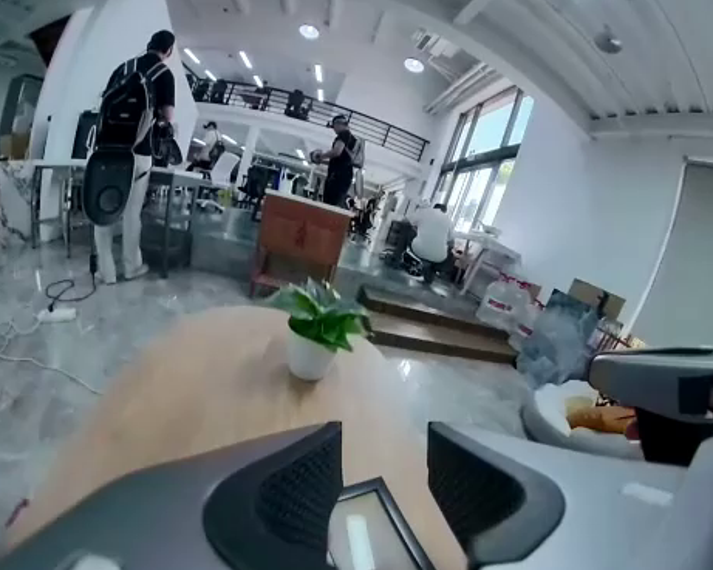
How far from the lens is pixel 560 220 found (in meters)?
2.084

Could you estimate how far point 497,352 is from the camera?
5.679ft

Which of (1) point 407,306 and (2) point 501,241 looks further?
(2) point 501,241

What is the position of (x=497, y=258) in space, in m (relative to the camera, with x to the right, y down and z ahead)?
(1.654, -0.349, 2.491)

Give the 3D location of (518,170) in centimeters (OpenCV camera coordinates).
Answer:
(231.0, -175.8, 282.9)

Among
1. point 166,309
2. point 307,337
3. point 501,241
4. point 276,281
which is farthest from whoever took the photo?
point 501,241

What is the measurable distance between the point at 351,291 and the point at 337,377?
165.5cm

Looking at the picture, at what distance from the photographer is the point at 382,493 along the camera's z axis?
226mm

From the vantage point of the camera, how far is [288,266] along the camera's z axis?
6.152ft

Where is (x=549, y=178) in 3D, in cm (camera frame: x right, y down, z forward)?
(237.1, -143.6, 228.8)

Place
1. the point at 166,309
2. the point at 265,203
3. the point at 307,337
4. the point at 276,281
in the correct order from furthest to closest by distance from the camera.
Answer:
the point at 276,281 > the point at 265,203 > the point at 166,309 > the point at 307,337

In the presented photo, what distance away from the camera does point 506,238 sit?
9.421ft

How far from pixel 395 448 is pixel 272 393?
0.709ft

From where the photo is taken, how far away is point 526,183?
104.91 inches

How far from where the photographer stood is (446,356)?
1619 mm

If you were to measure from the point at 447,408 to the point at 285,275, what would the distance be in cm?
152.1

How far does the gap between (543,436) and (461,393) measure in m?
0.538

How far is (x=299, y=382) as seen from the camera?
0.392 m

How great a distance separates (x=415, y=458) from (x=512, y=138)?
522.5 cm

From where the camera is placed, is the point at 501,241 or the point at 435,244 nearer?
the point at 435,244

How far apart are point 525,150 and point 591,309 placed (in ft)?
9.184

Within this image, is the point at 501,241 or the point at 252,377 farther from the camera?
the point at 501,241

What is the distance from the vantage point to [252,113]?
15.337 ft
